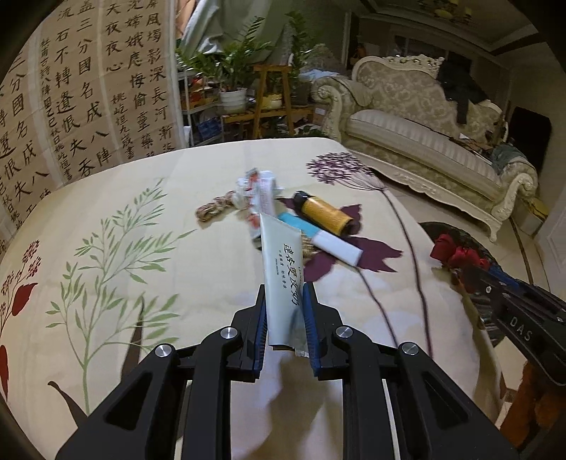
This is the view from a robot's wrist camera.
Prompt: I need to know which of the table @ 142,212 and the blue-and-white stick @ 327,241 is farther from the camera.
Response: The table is further.

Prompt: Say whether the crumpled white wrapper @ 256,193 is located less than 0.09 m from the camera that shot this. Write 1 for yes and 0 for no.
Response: 0

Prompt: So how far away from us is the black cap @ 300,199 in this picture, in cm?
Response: Maybe 22.5 cm.

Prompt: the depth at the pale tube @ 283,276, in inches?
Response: Looks like 4.5 in.

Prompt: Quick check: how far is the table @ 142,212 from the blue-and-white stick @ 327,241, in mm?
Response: I get 226 mm.

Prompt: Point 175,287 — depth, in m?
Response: 0.163 m.

